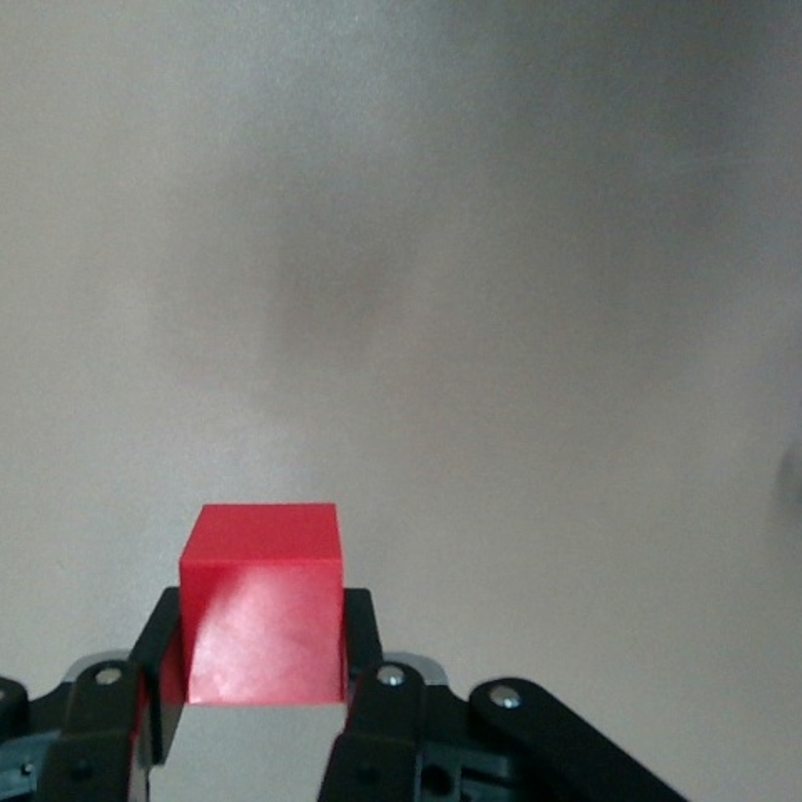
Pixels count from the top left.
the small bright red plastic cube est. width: 34 millimetres
